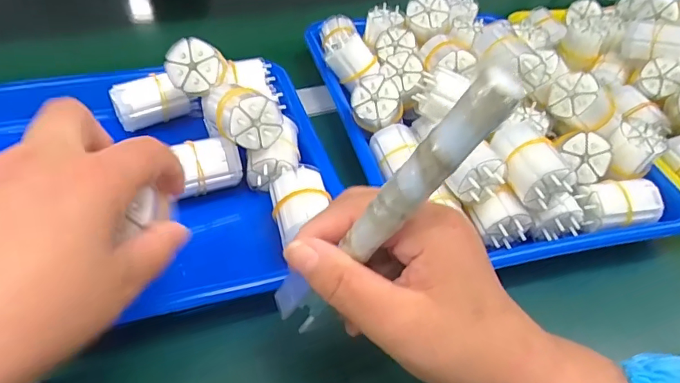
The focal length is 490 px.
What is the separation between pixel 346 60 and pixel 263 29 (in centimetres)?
137.6

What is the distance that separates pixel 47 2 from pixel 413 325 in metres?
1.61

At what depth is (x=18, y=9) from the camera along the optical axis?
1367 millimetres

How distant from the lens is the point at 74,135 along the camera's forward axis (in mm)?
214

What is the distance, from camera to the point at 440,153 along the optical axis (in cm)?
18.1

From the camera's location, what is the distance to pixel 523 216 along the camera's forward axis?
0.35 metres

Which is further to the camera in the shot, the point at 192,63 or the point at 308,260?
the point at 192,63

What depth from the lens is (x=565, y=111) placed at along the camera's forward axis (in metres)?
0.38

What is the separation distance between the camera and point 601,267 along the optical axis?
0.54 metres

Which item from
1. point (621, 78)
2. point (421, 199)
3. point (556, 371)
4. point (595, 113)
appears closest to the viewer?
point (421, 199)

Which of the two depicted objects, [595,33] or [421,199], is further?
[595,33]

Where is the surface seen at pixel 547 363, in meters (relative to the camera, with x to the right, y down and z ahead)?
(0.090, 0.075, 0.215)

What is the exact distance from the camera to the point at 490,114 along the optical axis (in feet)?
0.55

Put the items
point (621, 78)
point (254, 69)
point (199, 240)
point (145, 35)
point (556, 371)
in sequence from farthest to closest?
point (145, 35) → point (621, 78) → point (254, 69) → point (199, 240) → point (556, 371)

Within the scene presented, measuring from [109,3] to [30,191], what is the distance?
1.60 metres

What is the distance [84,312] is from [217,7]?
1649 mm

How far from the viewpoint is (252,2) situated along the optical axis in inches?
65.55

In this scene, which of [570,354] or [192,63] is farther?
[192,63]

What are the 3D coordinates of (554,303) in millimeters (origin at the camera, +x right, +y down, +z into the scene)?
(264, 138, 608)

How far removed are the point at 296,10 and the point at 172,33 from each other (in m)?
0.43

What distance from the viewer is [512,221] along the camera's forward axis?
0.34 metres

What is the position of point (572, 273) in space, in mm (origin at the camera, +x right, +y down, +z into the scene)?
(272, 95, 576)

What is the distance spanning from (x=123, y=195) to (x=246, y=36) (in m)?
1.64
